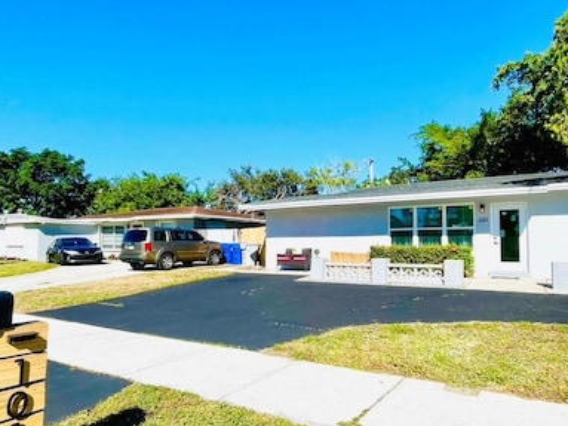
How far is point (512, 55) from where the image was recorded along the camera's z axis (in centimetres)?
1896

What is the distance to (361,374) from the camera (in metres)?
4.56

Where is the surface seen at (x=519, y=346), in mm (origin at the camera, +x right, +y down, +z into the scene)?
(3078, 1742, 5278)

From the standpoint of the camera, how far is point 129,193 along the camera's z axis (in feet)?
140

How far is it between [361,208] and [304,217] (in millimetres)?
2386

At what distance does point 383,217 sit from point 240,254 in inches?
334

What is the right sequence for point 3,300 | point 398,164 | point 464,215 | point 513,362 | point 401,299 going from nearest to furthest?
1. point 3,300
2. point 513,362
3. point 401,299
4. point 464,215
5. point 398,164

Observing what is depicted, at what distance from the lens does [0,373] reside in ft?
7.02

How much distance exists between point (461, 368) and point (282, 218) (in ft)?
41.2

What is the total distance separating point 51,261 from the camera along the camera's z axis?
74.9ft

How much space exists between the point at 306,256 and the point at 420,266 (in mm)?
5084

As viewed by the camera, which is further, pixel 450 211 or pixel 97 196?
pixel 97 196

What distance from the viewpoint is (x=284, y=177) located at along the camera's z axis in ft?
136

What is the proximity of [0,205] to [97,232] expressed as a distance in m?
22.3

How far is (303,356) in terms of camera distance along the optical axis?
5.29 meters

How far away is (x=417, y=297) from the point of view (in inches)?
365

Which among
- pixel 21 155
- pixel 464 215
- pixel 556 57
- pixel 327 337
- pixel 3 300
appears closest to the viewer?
pixel 3 300

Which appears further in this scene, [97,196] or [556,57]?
[97,196]

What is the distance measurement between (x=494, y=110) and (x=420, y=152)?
630cm

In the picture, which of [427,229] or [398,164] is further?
[398,164]

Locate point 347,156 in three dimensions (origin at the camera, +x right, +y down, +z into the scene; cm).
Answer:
(589, -510, 3795)

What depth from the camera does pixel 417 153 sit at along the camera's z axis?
98.2 feet

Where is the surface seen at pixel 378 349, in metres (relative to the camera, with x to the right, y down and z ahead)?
(1.26, 1.81, 5.42)
